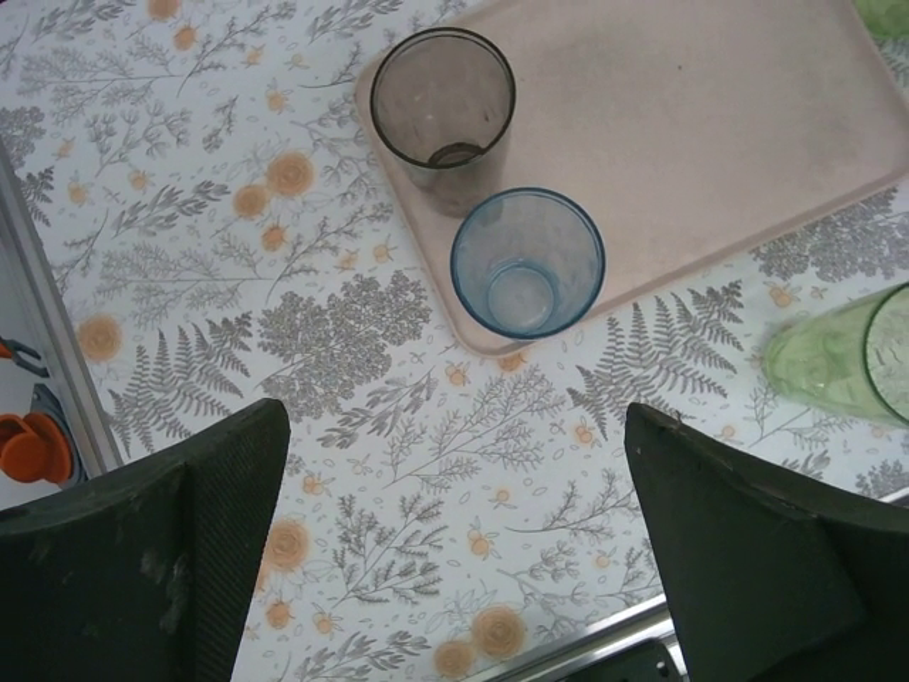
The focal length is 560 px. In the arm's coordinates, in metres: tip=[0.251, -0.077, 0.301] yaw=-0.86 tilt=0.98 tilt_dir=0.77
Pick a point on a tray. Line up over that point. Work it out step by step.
Tray: pixel (708, 127)
Going straight down, the gripper lands at: (494, 406)
Error right in the image: about 0.172 m
Error up in the image: about 0.218 m
Image right, in the arm's axes = (cos(yaw), sin(yaw)) = (cos(-0.86), sin(-0.86)) = (0.652, -0.758)
Image up, in the arm's axes = (-sin(yaw), cos(yaw)) = (0.758, 0.652)
Move = error right * image right + error up * image up = 0.172 * (0.652, -0.758) + 0.218 * (0.758, 0.652) = (0.277, 0.012) m
Target = tip + move = (0.251, -0.077) + (0.277, 0.012) = (0.528, -0.065) m
Length of the move = sqrt(0.277^2 + 0.012^2) = 0.277 m
Lined up to begin with (within 0.02 m)? 0.277 >= 0.02, so no
